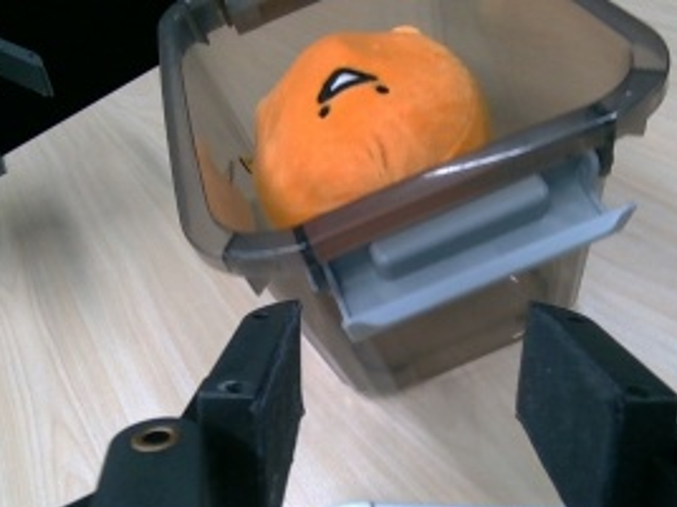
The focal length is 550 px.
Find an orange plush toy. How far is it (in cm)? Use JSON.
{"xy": [372, 114], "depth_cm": 22.5}
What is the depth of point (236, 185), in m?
0.247
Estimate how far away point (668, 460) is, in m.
0.071
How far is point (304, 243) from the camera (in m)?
0.156
